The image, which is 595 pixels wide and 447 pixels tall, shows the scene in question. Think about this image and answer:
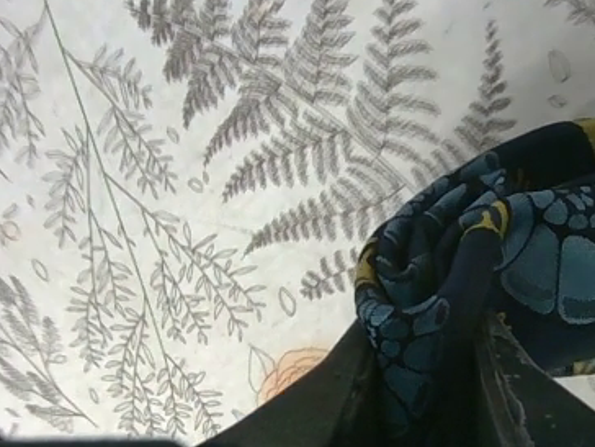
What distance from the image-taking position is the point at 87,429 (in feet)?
0.884

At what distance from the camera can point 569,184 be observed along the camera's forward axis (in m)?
0.144

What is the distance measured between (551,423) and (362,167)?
13.8 centimetres

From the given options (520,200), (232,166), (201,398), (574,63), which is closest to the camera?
(520,200)

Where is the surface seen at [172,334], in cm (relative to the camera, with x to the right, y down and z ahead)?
(-4.0, 3.7, 24.8)

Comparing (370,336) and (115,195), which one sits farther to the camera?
(115,195)

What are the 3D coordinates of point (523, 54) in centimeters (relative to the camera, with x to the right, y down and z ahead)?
(6.2, -4.6, 18.6)

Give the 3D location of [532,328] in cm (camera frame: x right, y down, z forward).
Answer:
(4.7, 2.1, 13.7)

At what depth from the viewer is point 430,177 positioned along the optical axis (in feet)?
0.664

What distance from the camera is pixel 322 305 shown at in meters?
0.224

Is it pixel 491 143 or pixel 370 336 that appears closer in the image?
pixel 370 336

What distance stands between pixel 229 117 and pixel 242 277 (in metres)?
0.051

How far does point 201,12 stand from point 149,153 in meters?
0.047

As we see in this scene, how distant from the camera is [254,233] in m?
0.228

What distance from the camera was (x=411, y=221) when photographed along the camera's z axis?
5.64 inches

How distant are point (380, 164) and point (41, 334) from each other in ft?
0.456

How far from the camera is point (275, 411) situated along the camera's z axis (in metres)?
0.090

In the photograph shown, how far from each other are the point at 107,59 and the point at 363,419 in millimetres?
180

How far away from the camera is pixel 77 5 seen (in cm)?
23.5

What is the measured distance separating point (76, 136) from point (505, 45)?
14.0 cm

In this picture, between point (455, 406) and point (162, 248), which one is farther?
point (162, 248)

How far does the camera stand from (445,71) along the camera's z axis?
0.195 meters

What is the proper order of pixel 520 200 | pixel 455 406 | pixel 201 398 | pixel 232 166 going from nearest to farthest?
pixel 455 406
pixel 520 200
pixel 232 166
pixel 201 398
